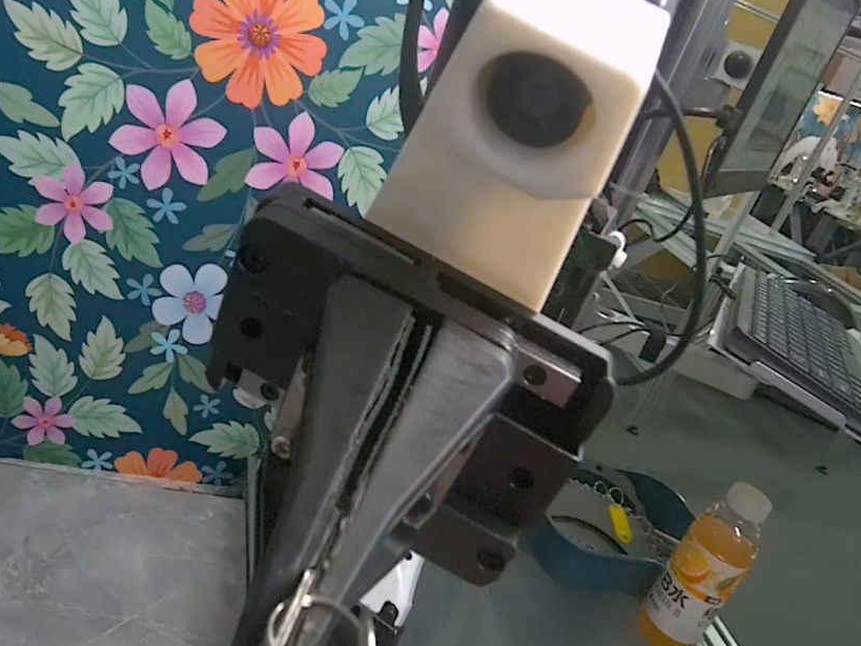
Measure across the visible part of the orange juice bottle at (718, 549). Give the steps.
Physical span ~ 20.0 cm
Edges: (652, 645), (759, 492)
Span in pixels = sqrt((759 - 652)**2 + (645 - 492)**2) = 187 px
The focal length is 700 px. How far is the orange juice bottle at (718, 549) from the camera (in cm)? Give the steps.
Depth = focal length * physical span / span in pixels = 700 * 20.0 / 187 = 74.9 cm
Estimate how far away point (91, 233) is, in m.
0.692
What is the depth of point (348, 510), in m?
0.136
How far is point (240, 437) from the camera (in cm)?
82.9
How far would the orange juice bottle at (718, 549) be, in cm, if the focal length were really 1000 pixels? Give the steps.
Depth = focal length * physical span / span in pixels = 1000 * 20.0 / 187 = 107.0 cm
